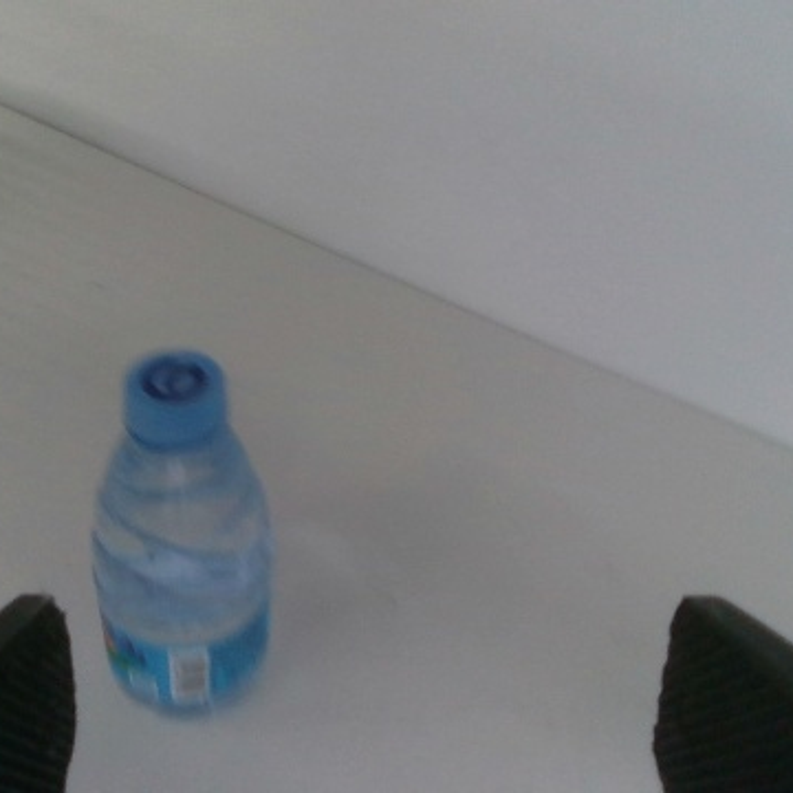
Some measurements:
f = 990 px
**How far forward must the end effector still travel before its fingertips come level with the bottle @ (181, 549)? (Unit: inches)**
Roughly 7.2 in ahead of the tips.

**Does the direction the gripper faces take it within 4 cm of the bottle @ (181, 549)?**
No.

